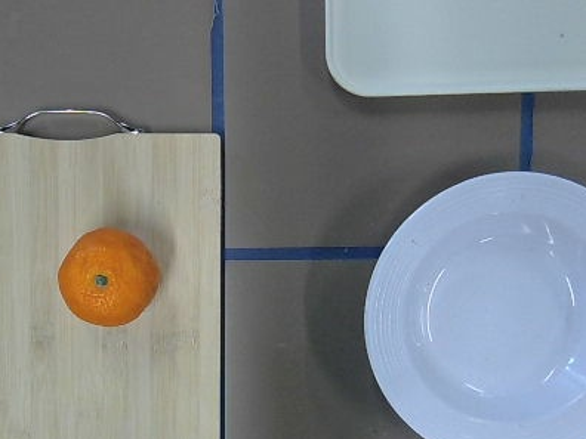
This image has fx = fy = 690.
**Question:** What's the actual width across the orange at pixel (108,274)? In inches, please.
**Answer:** I'd put it at 2.7 inches.

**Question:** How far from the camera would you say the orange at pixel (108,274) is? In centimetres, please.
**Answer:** I'd say 47.4 centimetres.

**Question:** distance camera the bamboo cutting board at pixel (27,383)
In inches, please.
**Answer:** The bamboo cutting board at pixel (27,383) sits about 21.7 inches away.

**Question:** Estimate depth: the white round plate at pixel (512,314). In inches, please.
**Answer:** The depth is 21.3 inches.

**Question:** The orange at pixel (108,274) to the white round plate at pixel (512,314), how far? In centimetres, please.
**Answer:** Approximately 32.0 centimetres.

